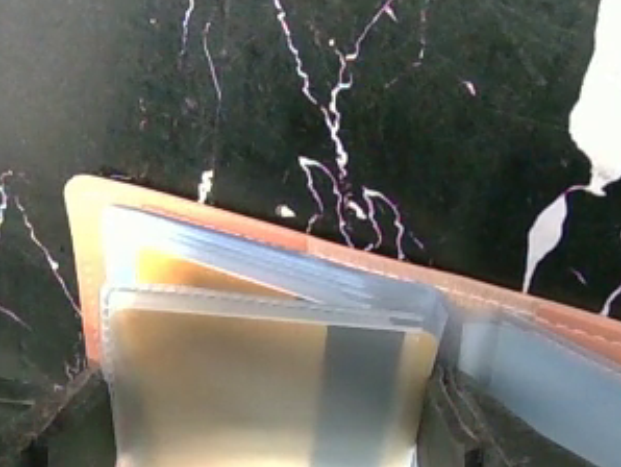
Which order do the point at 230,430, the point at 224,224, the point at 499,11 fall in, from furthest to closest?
the point at 224,224
the point at 230,430
the point at 499,11

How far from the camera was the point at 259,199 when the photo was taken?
156mm

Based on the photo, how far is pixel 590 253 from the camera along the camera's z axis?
4.99 inches

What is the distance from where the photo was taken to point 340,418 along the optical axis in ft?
0.47

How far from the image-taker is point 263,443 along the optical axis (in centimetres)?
14.3

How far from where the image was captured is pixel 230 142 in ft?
0.51

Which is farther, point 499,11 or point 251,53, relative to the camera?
point 251,53

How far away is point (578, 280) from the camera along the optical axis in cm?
12.9

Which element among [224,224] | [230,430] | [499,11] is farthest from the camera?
[224,224]

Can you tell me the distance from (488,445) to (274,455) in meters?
0.06

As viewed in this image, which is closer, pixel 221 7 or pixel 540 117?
pixel 540 117

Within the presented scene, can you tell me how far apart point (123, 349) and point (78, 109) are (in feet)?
0.20

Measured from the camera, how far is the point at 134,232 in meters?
0.17

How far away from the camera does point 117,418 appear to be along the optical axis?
0.449 feet

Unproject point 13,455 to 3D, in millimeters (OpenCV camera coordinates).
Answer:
(-35, 26, 95)

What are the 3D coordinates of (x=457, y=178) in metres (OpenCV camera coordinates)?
(0.024, -0.009, 0.133)

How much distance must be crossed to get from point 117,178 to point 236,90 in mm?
40

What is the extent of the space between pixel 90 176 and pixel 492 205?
89 millimetres

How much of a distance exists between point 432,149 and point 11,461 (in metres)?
0.08

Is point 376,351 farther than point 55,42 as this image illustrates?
No

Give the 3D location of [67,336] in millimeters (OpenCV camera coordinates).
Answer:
(-62, 26, 207)

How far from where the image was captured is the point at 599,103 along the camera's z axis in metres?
0.12
